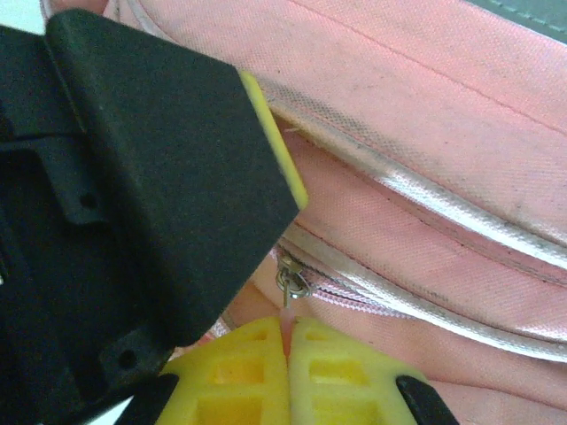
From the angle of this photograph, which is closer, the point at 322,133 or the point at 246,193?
the point at 246,193

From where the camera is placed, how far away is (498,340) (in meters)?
0.100

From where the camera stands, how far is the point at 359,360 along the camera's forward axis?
2.77 inches

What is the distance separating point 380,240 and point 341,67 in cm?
5.3

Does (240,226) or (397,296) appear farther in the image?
(397,296)

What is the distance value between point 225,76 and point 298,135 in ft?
0.120

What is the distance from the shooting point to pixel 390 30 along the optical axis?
10.4 cm

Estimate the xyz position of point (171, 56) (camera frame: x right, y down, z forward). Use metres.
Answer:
(-0.021, -0.029, 0.065)

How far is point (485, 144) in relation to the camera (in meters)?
0.093

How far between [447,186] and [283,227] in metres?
0.048

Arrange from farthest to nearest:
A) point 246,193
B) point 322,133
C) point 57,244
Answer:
point 322,133 → point 246,193 → point 57,244

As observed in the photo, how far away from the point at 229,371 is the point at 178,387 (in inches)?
0.58

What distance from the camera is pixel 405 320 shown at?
12.4cm

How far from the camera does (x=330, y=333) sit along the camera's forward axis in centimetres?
8.2

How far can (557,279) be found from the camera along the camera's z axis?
0.095m

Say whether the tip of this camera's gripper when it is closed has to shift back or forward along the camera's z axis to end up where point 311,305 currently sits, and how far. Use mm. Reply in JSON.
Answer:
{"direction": "forward", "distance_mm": 37}

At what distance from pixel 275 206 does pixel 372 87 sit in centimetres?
5.2

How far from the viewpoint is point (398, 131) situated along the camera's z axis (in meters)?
0.095

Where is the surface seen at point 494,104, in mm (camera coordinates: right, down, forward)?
(61, -30, 98)

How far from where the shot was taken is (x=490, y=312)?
9.9 cm

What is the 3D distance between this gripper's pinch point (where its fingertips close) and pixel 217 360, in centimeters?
2.7

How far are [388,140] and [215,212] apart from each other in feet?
0.184

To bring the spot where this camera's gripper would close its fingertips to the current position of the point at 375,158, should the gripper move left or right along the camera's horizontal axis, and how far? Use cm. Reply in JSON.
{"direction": "right", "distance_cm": 2.4}

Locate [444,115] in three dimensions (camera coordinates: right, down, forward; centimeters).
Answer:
(4.6, -2.7, 9.7)

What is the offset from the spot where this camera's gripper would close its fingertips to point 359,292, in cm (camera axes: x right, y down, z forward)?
(2.4, -0.8, 1.7)

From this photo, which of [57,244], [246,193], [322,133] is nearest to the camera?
[57,244]

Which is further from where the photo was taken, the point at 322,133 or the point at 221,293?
the point at 322,133
